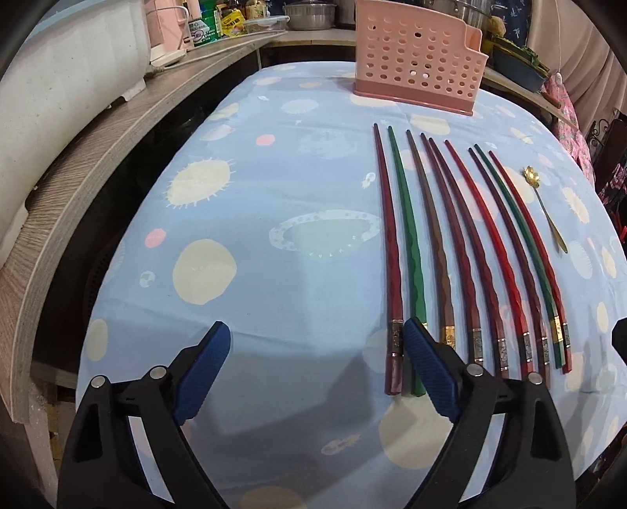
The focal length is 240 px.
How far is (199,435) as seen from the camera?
0.300ft

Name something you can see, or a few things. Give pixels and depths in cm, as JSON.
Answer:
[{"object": "ribbed chopsticks", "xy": [396, 255], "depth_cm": 14.3}, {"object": "cloth", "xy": [274, 196], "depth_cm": 17.3}]

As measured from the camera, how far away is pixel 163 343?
4.66 inches

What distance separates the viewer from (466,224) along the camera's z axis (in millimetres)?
154

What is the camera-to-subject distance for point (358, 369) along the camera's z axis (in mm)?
111

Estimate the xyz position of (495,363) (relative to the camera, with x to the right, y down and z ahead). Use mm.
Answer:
(107, 65, 102)

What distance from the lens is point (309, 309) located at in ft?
0.424

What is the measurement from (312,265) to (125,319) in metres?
0.137

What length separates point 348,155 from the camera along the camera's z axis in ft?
0.641

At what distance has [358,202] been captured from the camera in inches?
6.56

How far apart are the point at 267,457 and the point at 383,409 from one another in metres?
0.064

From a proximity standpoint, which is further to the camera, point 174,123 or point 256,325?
point 174,123

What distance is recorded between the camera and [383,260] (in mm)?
143

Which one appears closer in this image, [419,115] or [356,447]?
[356,447]

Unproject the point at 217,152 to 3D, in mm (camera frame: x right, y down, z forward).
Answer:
(-96, -100, 210)

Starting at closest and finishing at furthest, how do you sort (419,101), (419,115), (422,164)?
(422,164) < (419,115) < (419,101)

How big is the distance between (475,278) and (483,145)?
0.630 ft

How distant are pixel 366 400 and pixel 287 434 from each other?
4.4 cm
